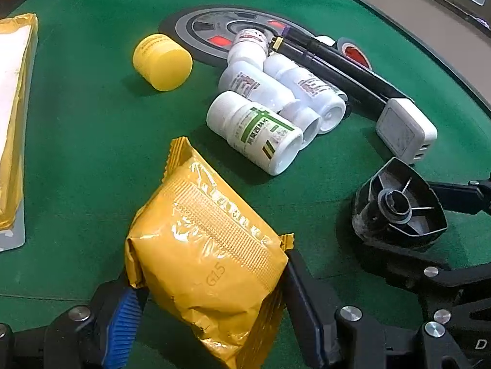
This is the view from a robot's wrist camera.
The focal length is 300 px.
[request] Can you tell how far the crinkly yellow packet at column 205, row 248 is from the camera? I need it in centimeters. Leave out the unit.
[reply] 9.5
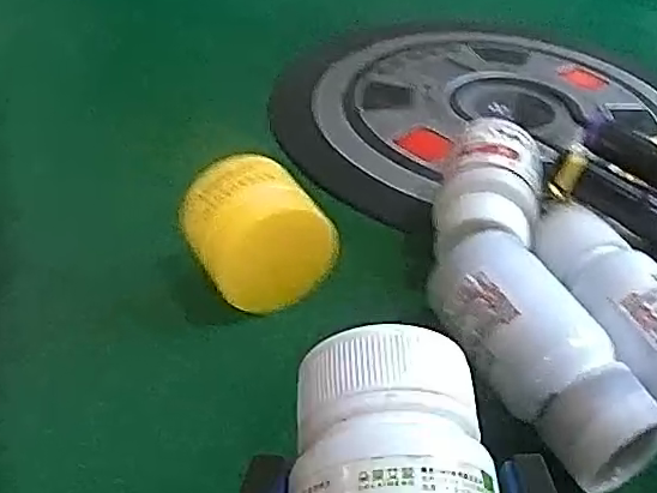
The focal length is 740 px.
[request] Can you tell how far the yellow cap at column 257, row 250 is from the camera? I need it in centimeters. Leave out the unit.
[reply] 21.7
